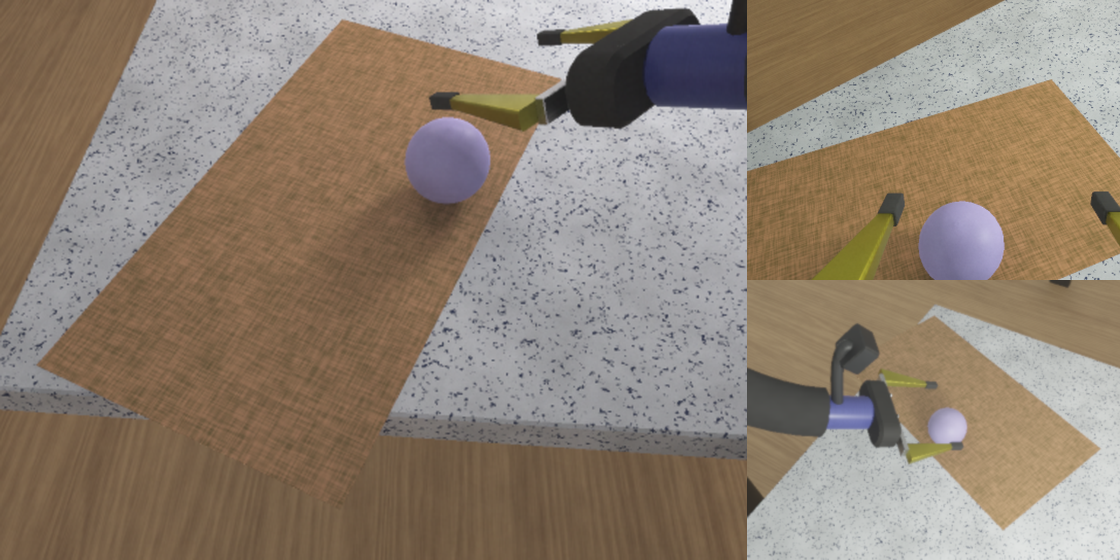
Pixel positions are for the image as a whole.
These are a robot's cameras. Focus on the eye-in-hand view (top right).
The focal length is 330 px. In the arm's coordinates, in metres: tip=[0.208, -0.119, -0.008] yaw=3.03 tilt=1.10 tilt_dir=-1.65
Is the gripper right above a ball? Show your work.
Ball: pixel (960, 245)
Spot straight below the gripper: (998, 244)
Error right in the image: about -0.023 m
Error up in the image: about -0.007 m
Image right, in the arm's axes = (cos(yaw), sin(yaw)) = (cos(3.03), sin(3.03)) = (-0.994, 0.111)
Image up, in the arm's axes = (-sin(yaw), cos(yaw)) = (-0.111, -0.994)
Move = error right * image right + error up * image up = -0.023 * (-0.994, 0.111) + (-0.007) * (-0.111, -0.994) = (0.024, 0.004) m
Target = tip + move = (0.208, -0.119) + (0.024, 0.004) = (0.232, -0.115) m
Distance to move = sqrt(0.024^2 + 0.004^2) = 0.024 m
Lined up (within 0.02 m)? 0.024 >= 0.02, so no
